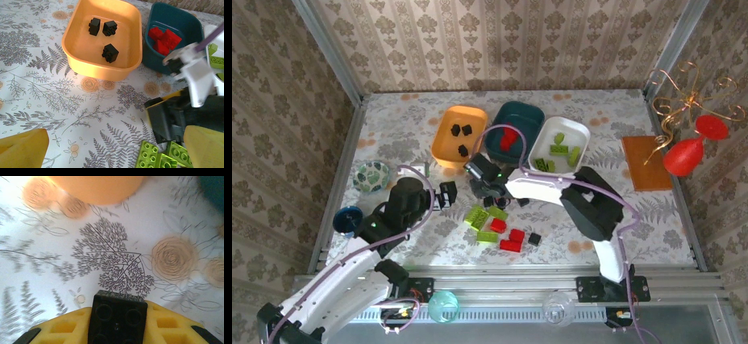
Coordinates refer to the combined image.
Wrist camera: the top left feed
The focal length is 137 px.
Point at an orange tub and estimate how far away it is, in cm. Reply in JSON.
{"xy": [102, 66], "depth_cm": 24.7}
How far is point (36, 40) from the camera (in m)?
0.323
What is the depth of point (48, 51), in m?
0.316
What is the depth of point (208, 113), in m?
0.157
